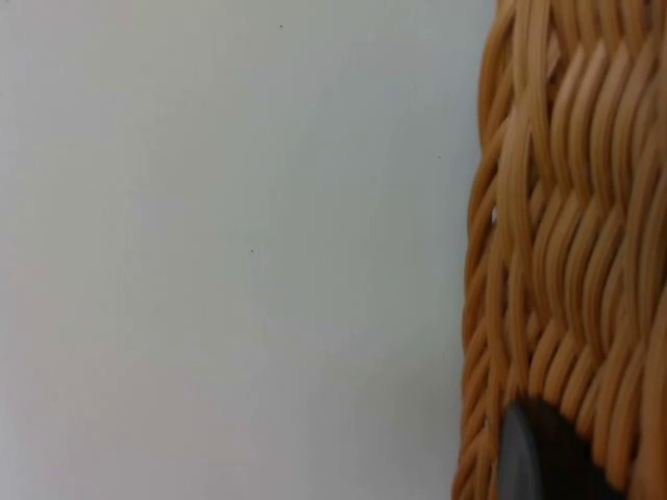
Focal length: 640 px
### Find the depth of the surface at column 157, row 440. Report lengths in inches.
The depth is 9 inches.

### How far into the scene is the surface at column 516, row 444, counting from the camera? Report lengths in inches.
Its depth is about 4 inches.

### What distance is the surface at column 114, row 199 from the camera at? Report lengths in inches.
Its depth is about 8 inches.

